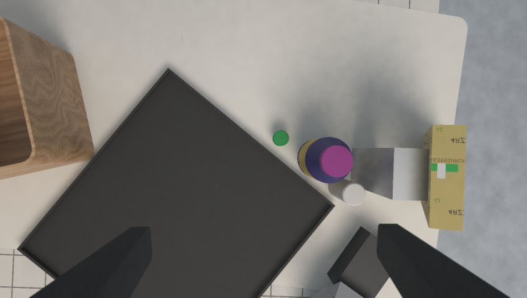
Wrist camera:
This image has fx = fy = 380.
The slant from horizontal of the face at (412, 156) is 0 degrees.
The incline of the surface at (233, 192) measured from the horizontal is 0 degrees.
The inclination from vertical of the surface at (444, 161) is 68 degrees.
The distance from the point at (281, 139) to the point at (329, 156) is 106 mm.
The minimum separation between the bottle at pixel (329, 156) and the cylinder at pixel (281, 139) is 18 mm.
